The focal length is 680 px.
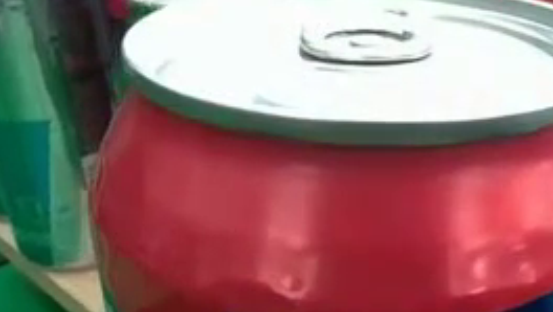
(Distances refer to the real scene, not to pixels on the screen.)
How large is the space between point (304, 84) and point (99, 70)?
18.8 cm

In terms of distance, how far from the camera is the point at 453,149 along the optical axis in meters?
0.06

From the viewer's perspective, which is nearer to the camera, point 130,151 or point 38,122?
point 130,151

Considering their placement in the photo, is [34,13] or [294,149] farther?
[34,13]

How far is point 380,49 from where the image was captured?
0.254ft

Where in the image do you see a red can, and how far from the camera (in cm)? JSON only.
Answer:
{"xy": [369, 304], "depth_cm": 6.0}

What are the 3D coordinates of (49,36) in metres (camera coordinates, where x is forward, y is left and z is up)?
(0.231, 0.074, 0.039)

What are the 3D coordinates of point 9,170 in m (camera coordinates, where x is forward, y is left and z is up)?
(0.247, 0.095, -0.006)

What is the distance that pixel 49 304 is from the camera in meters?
0.32

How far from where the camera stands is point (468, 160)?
6.1 cm

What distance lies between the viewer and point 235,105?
62 mm

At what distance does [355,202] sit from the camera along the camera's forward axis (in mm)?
60

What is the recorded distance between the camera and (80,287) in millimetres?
260

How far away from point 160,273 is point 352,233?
0.02m

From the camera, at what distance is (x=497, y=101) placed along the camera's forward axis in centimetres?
6.6

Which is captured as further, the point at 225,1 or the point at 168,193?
the point at 225,1

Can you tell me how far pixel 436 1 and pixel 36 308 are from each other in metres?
0.28
